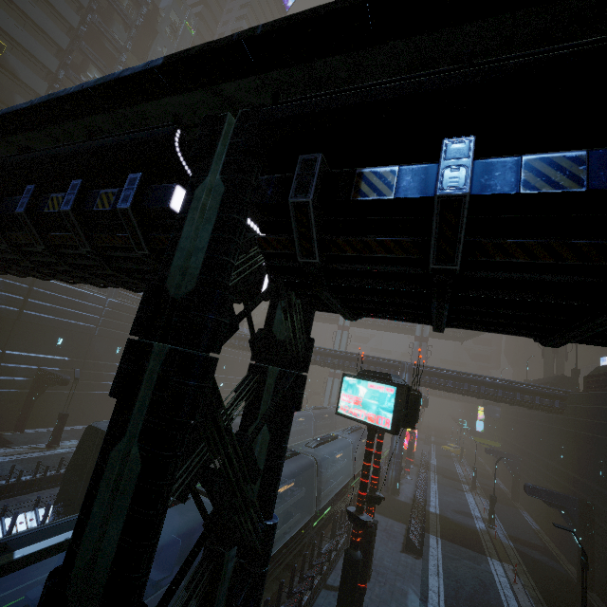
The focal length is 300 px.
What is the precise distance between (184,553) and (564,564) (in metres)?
27.2

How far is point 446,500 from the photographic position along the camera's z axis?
97.2ft

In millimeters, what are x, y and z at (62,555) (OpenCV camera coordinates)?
(-5403, 5636, 6793)

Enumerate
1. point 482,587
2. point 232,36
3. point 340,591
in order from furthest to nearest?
point 482,587
point 340,591
point 232,36

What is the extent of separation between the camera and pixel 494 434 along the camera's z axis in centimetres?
5075

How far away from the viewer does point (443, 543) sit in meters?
20.4

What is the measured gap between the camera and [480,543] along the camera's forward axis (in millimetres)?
21625

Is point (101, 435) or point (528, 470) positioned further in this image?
point (528, 470)

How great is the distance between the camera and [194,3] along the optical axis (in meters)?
54.6

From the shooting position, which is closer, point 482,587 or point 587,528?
point 482,587

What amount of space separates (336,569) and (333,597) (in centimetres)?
210

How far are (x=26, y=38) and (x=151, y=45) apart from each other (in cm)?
2032

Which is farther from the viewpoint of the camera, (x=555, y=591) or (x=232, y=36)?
(x=555, y=591)

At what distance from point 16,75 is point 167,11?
28.7 meters

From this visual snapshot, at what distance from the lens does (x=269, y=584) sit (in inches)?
472

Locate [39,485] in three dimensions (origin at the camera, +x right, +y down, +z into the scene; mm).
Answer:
(-14197, 9762, 16312)

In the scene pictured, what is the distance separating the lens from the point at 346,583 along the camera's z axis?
9.33 metres

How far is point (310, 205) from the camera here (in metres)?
2.92

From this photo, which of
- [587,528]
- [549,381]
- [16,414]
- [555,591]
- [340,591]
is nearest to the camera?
[340,591]

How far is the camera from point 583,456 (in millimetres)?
21766

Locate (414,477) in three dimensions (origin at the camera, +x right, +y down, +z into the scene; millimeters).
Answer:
(13012, 20321, 35438)

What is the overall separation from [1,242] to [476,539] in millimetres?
30905

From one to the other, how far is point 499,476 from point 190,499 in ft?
174
